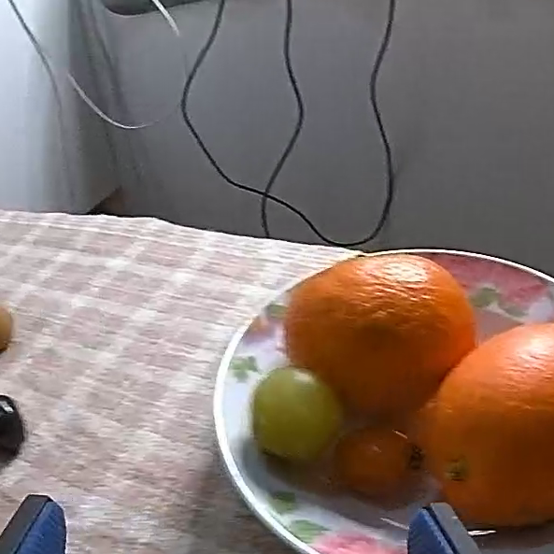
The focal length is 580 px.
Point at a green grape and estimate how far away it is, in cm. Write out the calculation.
Pixel: (298, 415)
Edge pixels: (252, 401), (339, 428)
Apparent span = sqrt((339 - 252)^2 + (428 - 401)^2) = 91 px
Actual span ≈ 3.1 cm
Distance = focal length * actual span / apparent span = 580 * 3.1 / 91 = 19.8 cm
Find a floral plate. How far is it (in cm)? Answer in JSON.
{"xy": [355, 537], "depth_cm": 17.4}
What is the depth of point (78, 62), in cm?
63.3
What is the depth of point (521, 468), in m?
0.150
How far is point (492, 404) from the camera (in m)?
0.157
